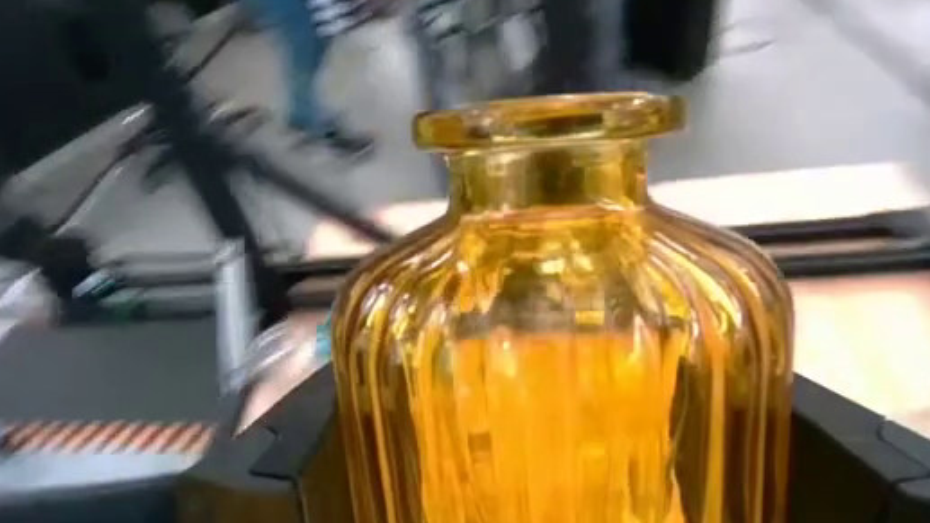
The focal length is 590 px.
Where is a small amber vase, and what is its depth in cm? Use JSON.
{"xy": [563, 327], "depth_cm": 7.2}
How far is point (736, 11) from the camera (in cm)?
298.1
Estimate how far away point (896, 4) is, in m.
2.807
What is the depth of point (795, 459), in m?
0.080
